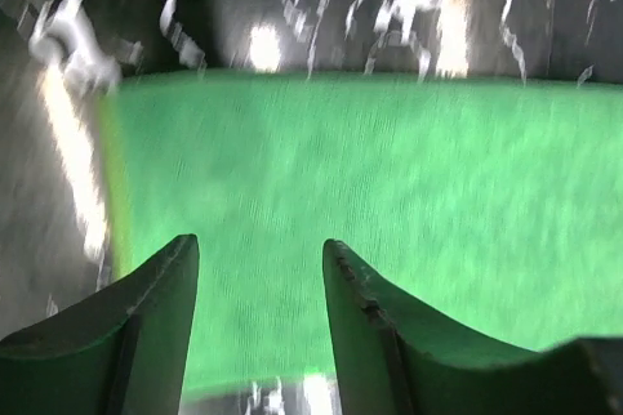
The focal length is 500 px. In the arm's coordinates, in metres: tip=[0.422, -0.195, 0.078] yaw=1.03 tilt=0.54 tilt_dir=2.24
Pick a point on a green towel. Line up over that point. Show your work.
Green towel: pixel (512, 201)
Spot straight below the gripper: (233, 189)
Gap right in the picture ≈ 0.126 m
Gap up in the picture ≈ -0.013 m
Picture right, in the arm's axes = (cos(yaw), sin(yaw)) = (cos(1.03), sin(1.03)) = (0.515, 0.857)
Picture up, in the arm's axes = (-sin(yaw), cos(yaw)) = (-0.857, 0.515)
Move = gap right * picture right + gap up * picture up = 0.126 * (0.515, 0.857) + (-0.013) * (-0.857, 0.515) = (0.076, 0.101) m
Goal = tip + move = (0.422, -0.195) + (0.076, 0.101) = (0.498, -0.094) m
Length of the move = sqrt(0.076^2 + 0.101^2) = 0.126 m
Lined up before moving (within 0.02 m)? 0.126 >= 0.02, so no
